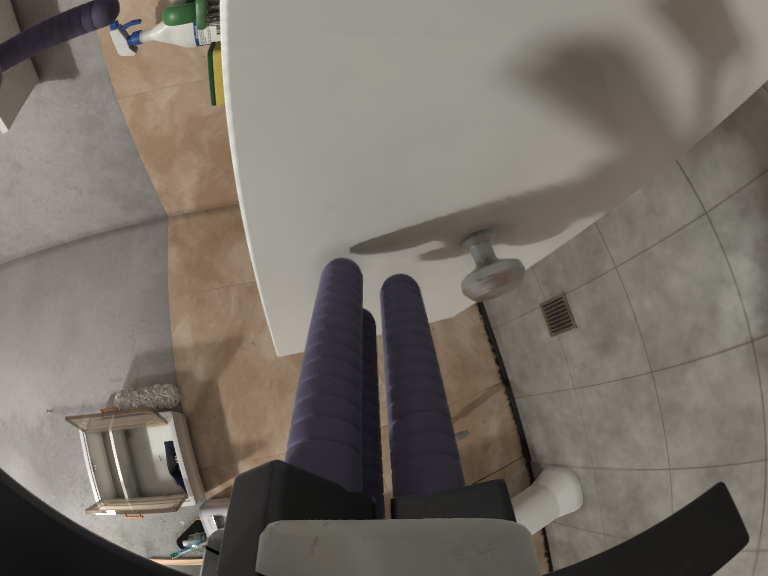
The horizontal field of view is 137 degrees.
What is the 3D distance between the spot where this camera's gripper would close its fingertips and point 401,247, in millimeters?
26

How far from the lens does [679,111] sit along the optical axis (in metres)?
0.08

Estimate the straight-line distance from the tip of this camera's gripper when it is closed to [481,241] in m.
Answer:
0.06

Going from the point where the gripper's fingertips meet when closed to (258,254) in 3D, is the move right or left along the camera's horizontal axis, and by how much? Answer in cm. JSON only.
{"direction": "left", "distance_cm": 3.9}

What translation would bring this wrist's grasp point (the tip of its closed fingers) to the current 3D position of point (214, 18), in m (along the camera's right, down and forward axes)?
(-0.199, -0.330, 0.115)

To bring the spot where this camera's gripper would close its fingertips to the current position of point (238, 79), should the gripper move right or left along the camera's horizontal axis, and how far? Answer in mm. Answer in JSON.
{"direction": "left", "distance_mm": 20}

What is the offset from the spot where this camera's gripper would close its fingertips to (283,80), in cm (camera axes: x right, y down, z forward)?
(-1.2, -4.1, -9.0)

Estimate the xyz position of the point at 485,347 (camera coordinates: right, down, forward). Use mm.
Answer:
(411, 241, 1243)

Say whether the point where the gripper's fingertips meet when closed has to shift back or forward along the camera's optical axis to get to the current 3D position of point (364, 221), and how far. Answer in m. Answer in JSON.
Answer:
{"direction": "back", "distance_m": 0.026}

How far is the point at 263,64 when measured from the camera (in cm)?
4.6

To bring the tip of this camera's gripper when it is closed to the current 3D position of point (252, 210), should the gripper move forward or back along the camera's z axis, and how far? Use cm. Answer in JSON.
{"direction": "back", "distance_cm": 5.3}

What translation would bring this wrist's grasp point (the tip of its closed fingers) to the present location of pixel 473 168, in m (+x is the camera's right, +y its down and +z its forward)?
(0.038, -0.041, -0.041)

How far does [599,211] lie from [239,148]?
20.8 cm

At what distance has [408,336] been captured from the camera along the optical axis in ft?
0.32

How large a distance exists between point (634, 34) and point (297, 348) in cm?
33.1

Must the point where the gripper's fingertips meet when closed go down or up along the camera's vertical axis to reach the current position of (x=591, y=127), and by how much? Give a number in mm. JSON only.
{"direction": "up", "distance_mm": 57}

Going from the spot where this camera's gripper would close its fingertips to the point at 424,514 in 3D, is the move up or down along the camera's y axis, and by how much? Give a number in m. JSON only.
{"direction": "down", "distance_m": 0.044}

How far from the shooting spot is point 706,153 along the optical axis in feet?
1.29

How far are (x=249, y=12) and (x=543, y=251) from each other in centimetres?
24.2

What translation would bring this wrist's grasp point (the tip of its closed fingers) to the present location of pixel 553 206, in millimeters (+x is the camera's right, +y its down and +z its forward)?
(96, -43, 7)
